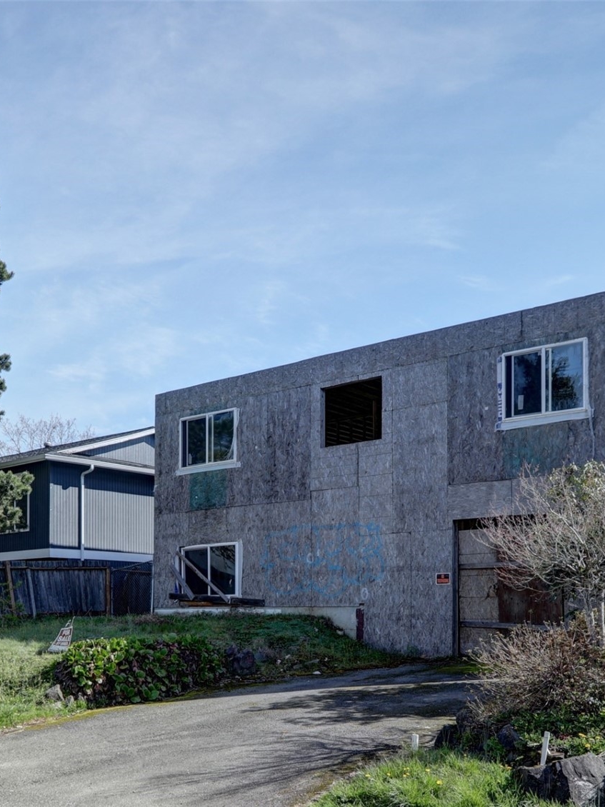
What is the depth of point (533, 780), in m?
8.016
